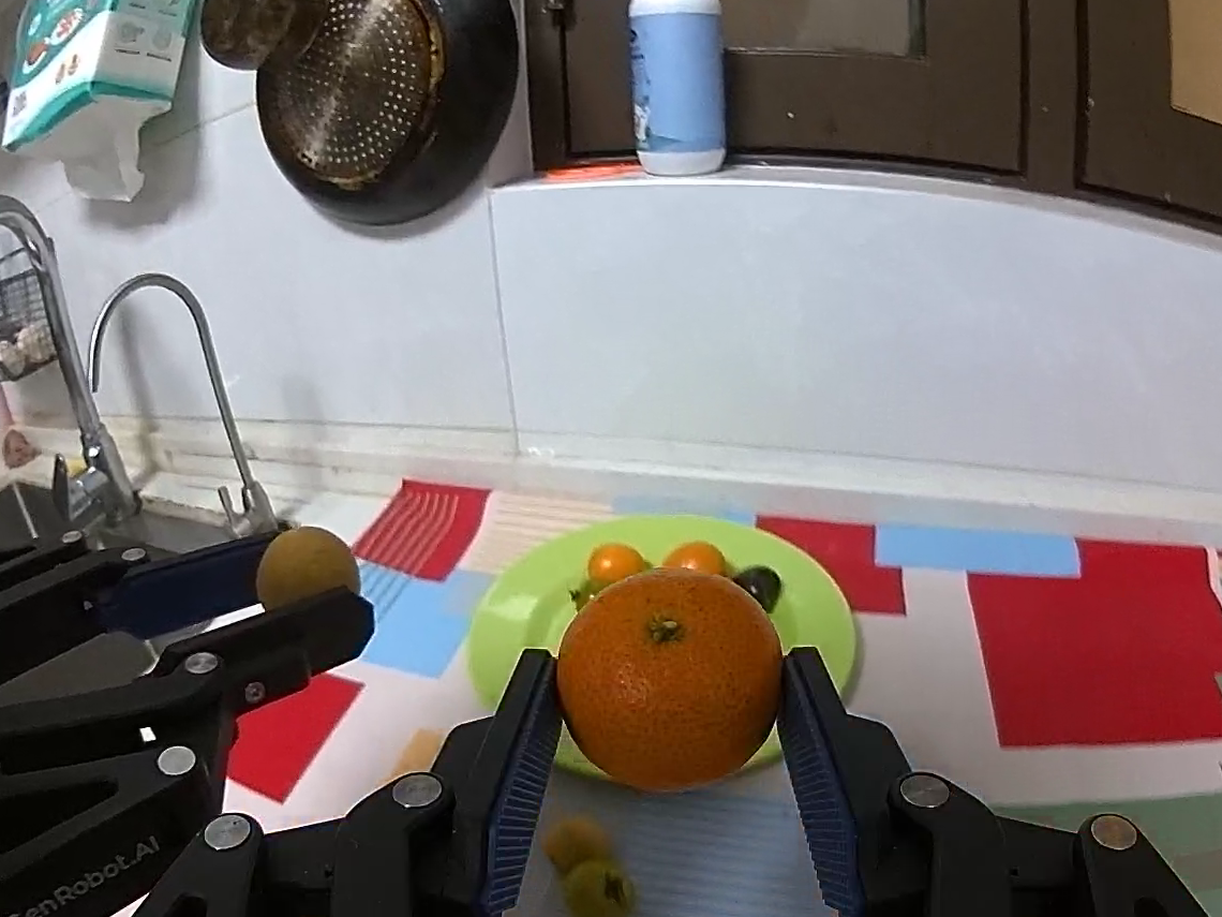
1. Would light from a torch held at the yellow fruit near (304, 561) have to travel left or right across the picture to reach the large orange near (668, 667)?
Right
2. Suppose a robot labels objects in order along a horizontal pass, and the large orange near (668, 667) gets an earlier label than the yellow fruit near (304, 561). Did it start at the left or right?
Right
